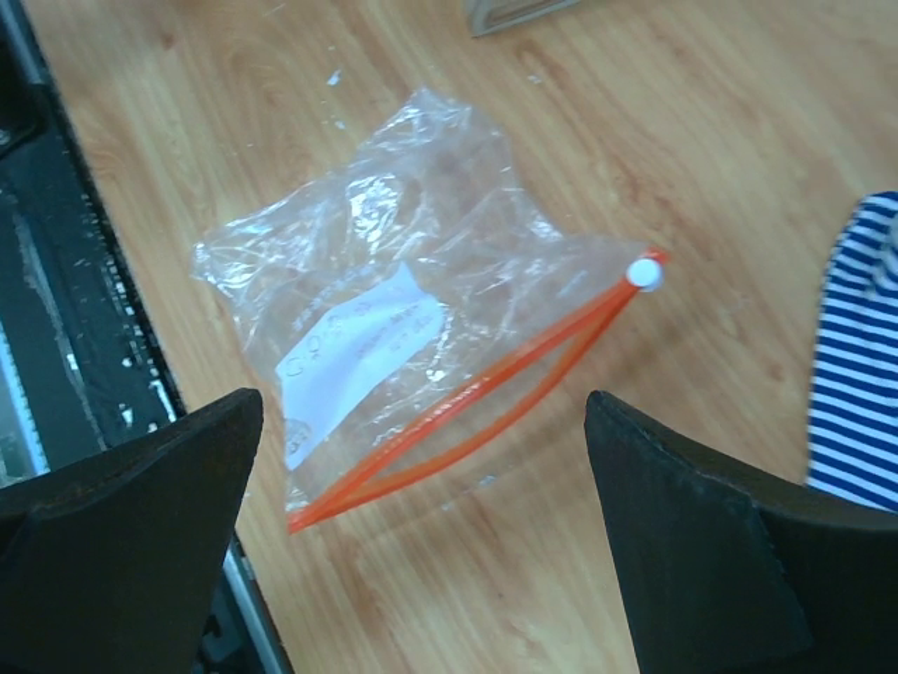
fingers to the bag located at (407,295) forward along the gripper's axis = 0.123 metres
the striped cloth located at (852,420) left or right of hand = right
the bag left or right of hand = left
end effector approach offset of the striped cloth = 0.080 metres
